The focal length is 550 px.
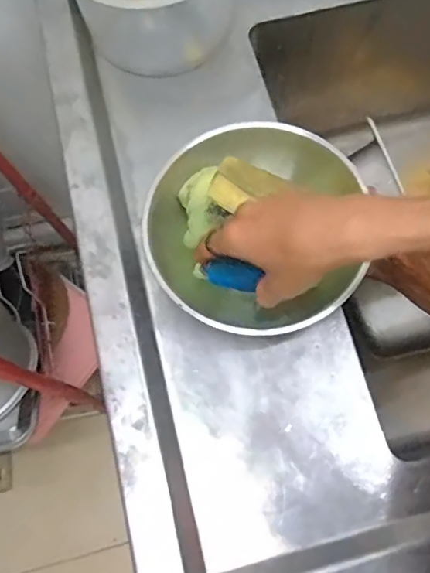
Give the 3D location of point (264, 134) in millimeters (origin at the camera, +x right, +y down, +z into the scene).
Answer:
(46, -143, 511)

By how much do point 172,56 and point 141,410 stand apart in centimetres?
38.5

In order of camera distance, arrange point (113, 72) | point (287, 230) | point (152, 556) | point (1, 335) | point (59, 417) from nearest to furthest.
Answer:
point (287, 230) < point (152, 556) < point (113, 72) < point (1, 335) < point (59, 417)

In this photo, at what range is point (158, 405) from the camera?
0.490 m

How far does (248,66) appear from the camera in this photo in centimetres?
62.5

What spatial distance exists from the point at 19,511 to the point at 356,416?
104.1 centimetres

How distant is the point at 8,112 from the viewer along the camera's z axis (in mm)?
961

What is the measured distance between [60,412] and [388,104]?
37.31 inches

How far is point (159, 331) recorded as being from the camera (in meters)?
0.523

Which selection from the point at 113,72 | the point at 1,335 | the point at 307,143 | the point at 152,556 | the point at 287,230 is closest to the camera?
the point at 287,230

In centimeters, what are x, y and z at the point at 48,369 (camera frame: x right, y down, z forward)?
(-29.3, 14.5, 99.3)

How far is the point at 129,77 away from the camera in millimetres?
605

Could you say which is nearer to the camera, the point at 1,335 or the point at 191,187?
the point at 191,187

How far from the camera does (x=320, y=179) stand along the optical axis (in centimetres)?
52.4

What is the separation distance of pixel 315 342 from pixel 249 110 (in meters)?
0.290

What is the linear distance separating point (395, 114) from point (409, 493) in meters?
0.679

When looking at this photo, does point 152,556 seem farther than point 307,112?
No

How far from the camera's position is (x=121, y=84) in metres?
0.603

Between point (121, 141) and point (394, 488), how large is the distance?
43.9 centimetres

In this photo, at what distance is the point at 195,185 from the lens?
1.689 feet

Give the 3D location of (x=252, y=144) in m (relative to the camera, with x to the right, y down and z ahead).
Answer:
(0.036, -0.136, 0.519)

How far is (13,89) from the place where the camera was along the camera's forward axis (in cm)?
92.7

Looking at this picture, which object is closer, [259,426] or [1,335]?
[259,426]
